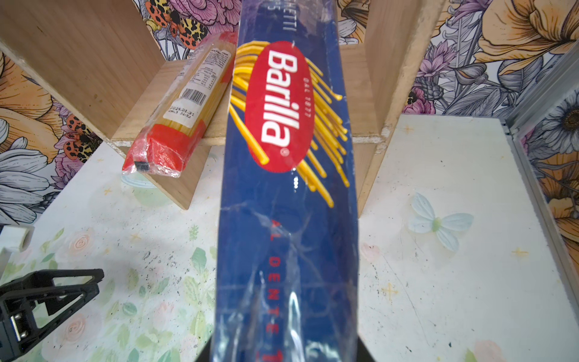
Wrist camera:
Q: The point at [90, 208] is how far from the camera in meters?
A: 0.521 m
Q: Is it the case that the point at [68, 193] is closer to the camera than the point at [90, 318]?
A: No
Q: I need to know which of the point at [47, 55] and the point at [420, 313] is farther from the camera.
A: The point at [420, 313]
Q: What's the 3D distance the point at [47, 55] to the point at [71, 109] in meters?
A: 0.054 m
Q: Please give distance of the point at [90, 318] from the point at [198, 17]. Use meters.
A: 0.653 m
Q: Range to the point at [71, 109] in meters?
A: 0.257 m
